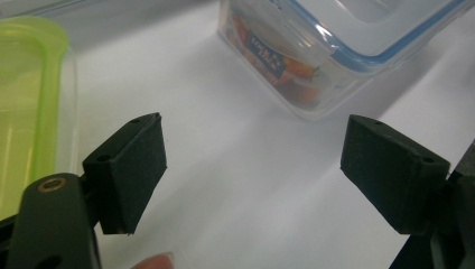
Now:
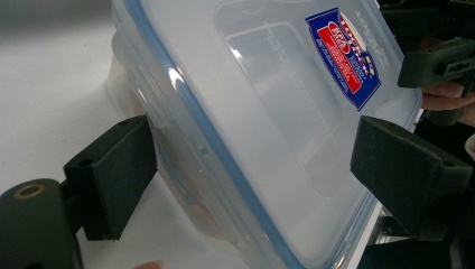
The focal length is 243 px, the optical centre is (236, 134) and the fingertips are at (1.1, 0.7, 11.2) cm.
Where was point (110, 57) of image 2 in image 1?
[217, 14]
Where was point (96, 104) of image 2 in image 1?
[214, 41]
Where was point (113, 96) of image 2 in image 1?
[223, 33]
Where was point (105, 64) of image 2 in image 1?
[215, 21]
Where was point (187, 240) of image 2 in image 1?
[283, 114]
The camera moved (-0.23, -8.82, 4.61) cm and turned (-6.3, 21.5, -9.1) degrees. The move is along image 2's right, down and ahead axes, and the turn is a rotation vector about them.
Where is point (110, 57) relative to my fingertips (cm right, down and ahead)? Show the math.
Match in image 1: (217, 14)
Lens distortion: small
Without the rotation = (217, 14) rotated by (6.3, -21.5, 9.1) degrees = (139, -45)
Shift in y = -45 - 57 = -102 px
Pixels from centre = -45 - 134 = -179 px
Depth = (focal length × move down - pixels from centre × move ahead) / shift = (243 × (-8.82) - (-179) × 4.61) / (-102) = (-2143.26 - (-825.19)) / (-102) = -1318.07 / (-102) = 12.9 cm
Right of the camera = (x - centre x) × depth / focal length = (110 - 236) × 12.9 / 243 = -6.7 cm
Down from the camera = (y - centre y) × depth / focal length = (57 - 134) × 12.9 / 243 = -4.1 cm
Offset = (right, down, depth) - fingertips = (-6.7, -4.1, 12.9) - (1.1, 0.7, 11.2) = (-7.8, -4.8, 1.7) cm
Would closing now pinch that exact spot? no
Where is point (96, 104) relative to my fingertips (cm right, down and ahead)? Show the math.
Match in image 1: (214, 41)
Lens distortion: small
Without the rotation = (214, 41) rotated by (6.3, -21.5, 9.1) degrees = (131, -14)
Shift in y = -14 - 104 = -118 px
Pixels from centre = -14 - 134 = -148 px
Depth = (focal length × move down - pixels from centre × move ahead) / shift = (243 × (-8.82) - (-148) × 4.61) / (-118) = (-2143.26 - (-682.28)) / (-118) = -1460.98 / (-118) = 12.4 cm
Right of the camera = (x - centre x) × depth / focal length = (96 - 236) × 12.4 / 243 = -7.1 cm
Down from the camera = (y - centre y) × depth / focal length = (104 - 134) × 12.4 / 243 = -1.5 cm
Offset = (right, down, depth) - fingertips = (-7.1, -1.5, 12.4) - (1.1, 0.7, 11.2) = (-8.2, -2.2, 1.2) cm
Would closing now pinch that exact spot? no
